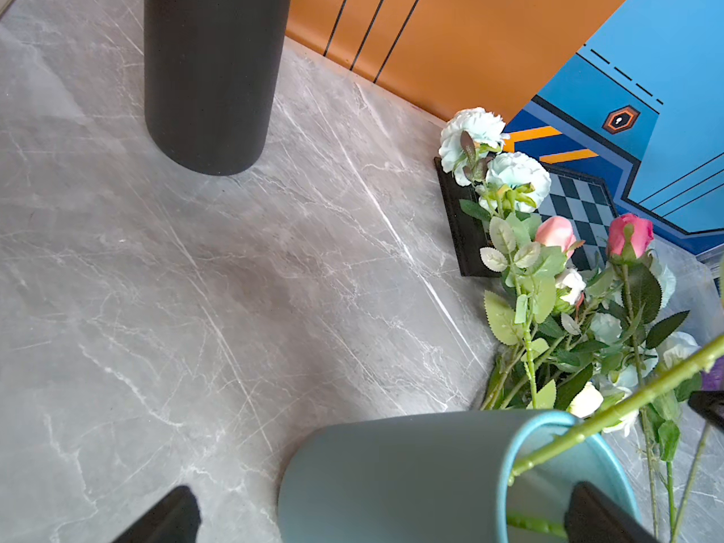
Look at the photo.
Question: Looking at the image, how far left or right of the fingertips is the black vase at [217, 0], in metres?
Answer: Around 0.099 m to the left.

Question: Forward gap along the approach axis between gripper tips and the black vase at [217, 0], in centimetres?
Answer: Approximately 20.9 cm.

